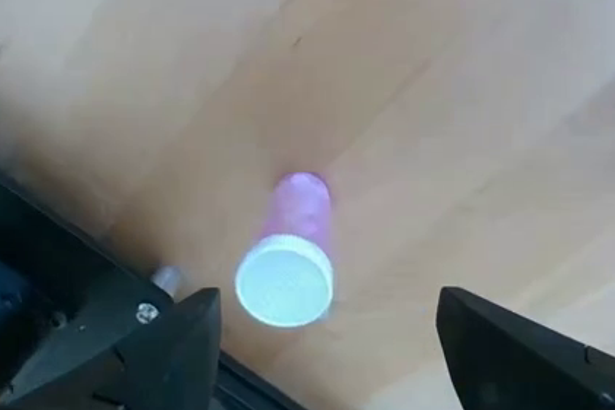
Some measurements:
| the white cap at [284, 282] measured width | 1 in |
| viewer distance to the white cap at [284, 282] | 5 in |
